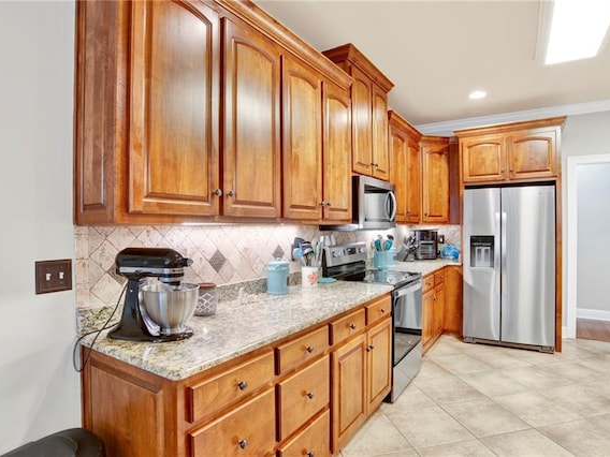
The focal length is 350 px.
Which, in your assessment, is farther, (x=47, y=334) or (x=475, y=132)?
(x=475, y=132)

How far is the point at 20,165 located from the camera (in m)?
1.24

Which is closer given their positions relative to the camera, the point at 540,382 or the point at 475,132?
the point at 540,382

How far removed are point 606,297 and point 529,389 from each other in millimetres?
3134

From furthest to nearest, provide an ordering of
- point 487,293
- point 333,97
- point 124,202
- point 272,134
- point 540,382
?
point 487,293 → point 540,382 → point 333,97 → point 272,134 → point 124,202

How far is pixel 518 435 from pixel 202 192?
238 centimetres

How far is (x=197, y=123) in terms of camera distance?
1.41 meters

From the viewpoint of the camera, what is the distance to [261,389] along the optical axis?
4.37 ft

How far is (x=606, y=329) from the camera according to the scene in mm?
4383

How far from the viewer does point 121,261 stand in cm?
128

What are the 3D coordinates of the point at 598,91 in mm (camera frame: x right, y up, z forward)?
(2868, 1337, 3450)

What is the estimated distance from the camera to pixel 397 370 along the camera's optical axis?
2572mm

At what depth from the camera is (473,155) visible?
394 cm

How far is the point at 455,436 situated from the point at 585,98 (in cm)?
357

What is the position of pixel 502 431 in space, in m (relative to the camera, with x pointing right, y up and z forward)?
(1.24, -1.28, 2.23)

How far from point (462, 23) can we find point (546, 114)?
7.87ft

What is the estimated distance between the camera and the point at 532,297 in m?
3.60

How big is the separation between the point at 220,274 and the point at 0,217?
100 cm

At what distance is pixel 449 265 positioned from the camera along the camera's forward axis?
4.06 m

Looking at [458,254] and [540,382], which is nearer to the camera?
[540,382]

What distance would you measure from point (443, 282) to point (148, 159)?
141 inches

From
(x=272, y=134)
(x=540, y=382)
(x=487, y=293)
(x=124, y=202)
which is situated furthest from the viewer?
(x=487, y=293)

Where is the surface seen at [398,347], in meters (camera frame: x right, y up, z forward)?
(0.69, -0.87, 2.59)
